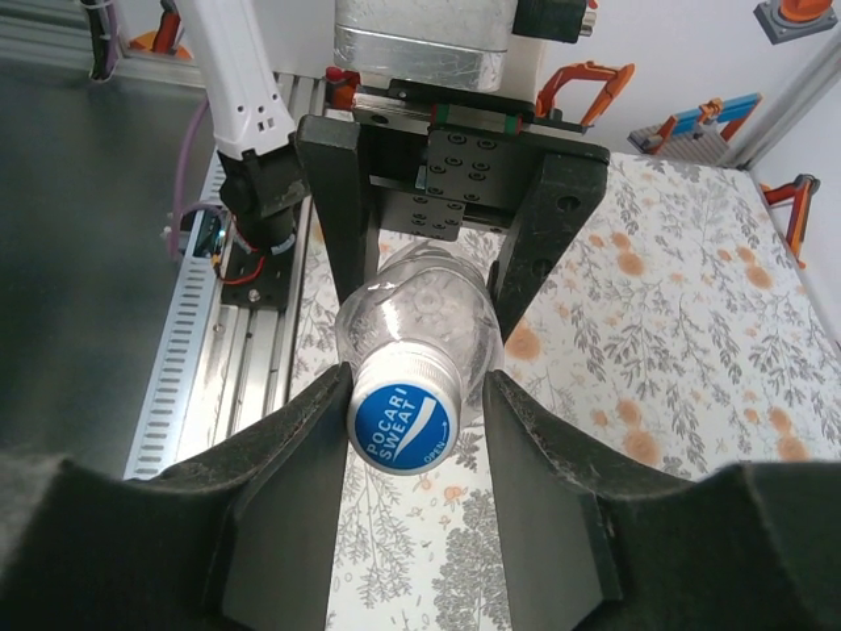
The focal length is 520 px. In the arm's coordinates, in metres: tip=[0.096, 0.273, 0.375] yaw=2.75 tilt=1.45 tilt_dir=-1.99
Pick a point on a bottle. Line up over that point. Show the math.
Bottle: pixel (418, 341)
Going straight down, the gripper lands at: (417, 379)
Error right in the picture: about -0.002 m
Error up in the picture: about 0.009 m
Picture right, in the arm's axes = (cos(yaw), sin(yaw)) = (cos(2.75), sin(2.75)) = (-0.924, 0.382)
Picture up, in the arm's axes = (-sin(yaw), cos(yaw)) = (-0.382, -0.924)
Move = error right * picture right + error up * picture up = -0.002 * (-0.924, 0.382) + 0.009 * (-0.382, -0.924) = (-0.002, -0.009) m
Goal = tip + move = (0.096, 0.273) + (-0.002, -0.009) = (0.094, 0.264) m
Length of the move = sqrt((-0.002)^2 + (-0.009)^2) = 0.009 m
Already lined up (within 0.02 m)? 0.009 < 0.02, so yes
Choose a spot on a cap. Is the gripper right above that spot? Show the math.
Cap: pixel (404, 410)
Going straight down, the gripper lands at: (417, 379)
Error right in the picture: about -0.006 m
Error up in the picture: about -0.015 m
Picture right, in the arm's axes = (cos(yaw), sin(yaw)) = (cos(2.75), sin(2.75)) = (-0.924, 0.382)
Picture up, in the arm's axes = (-sin(yaw), cos(yaw)) = (-0.382, -0.924)
Move = error right * picture right + error up * picture up = -0.006 * (-0.924, 0.382) + (-0.015) * (-0.382, -0.924) = (0.011, 0.012) m
Goal = tip + move = (0.096, 0.273) + (0.011, 0.012) = (0.107, 0.285) m
Length of the move = sqrt(0.011^2 + 0.012^2) = 0.016 m
Lined up (within 0.02 m)? 0.016 < 0.02, so yes
